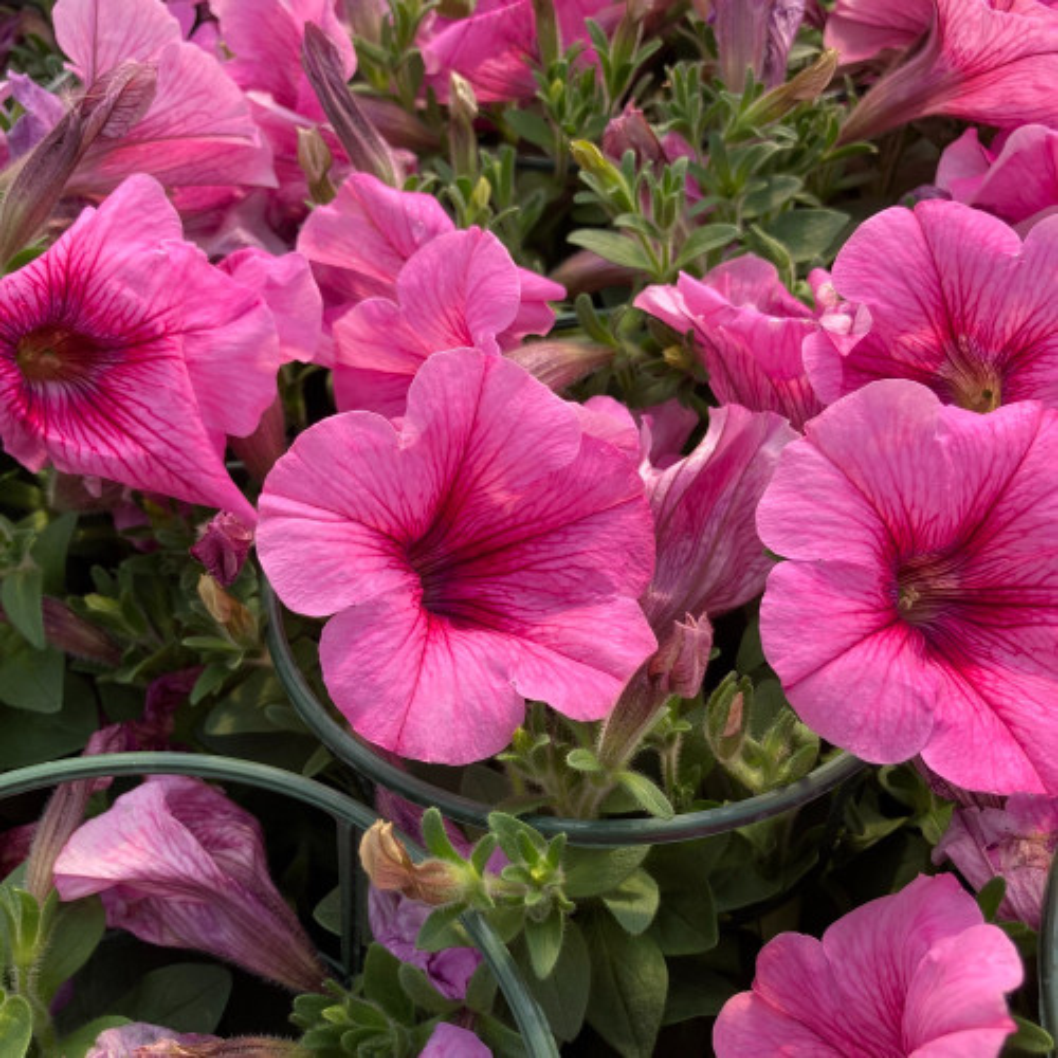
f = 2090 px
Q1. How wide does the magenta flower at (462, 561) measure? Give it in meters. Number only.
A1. 0.071

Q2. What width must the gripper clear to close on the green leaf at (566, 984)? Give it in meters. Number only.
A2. 0.012

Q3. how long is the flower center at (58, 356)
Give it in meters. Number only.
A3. 0.018

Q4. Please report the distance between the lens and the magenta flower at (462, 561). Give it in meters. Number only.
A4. 0.397

